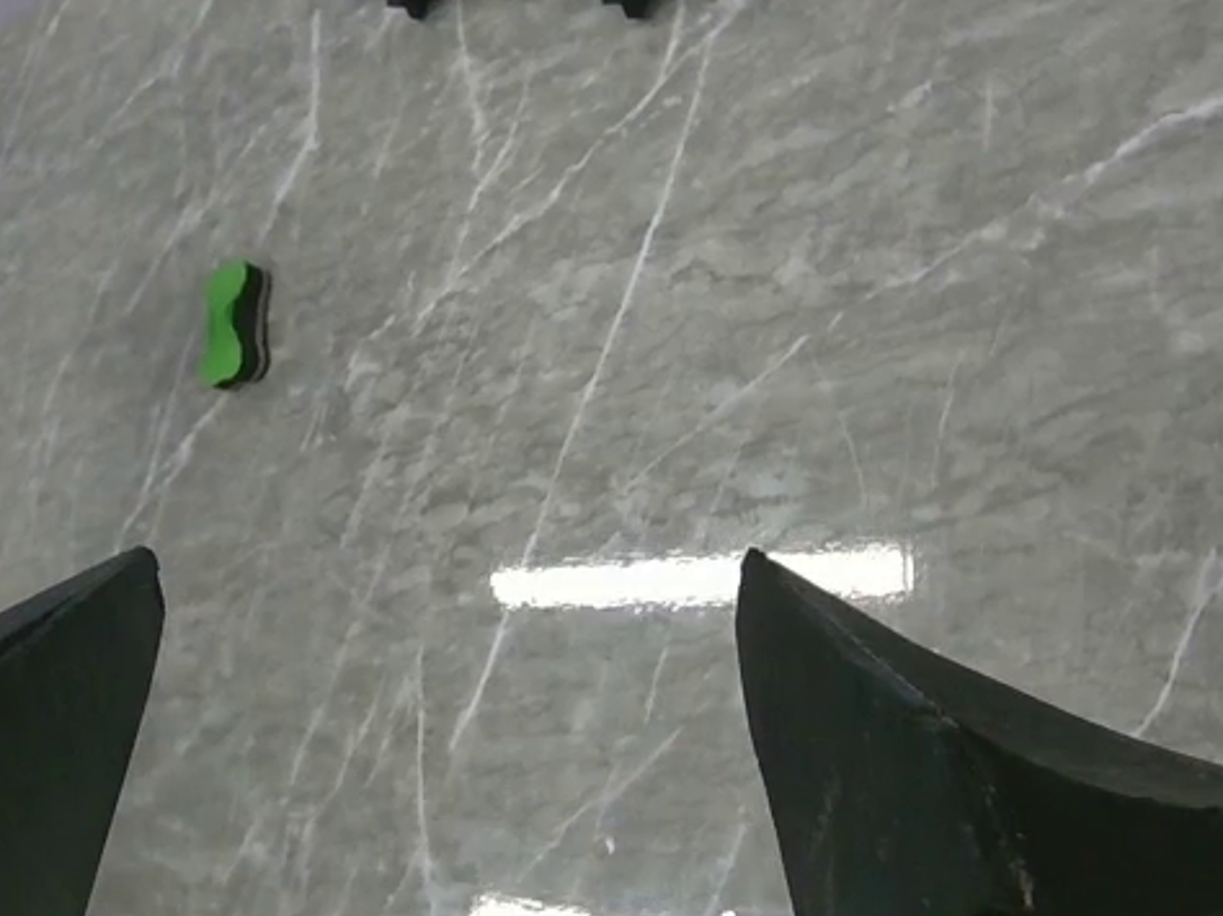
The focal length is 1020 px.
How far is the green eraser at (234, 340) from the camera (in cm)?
60.7
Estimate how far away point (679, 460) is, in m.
0.404
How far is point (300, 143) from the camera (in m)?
0.602
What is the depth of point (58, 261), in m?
0.744
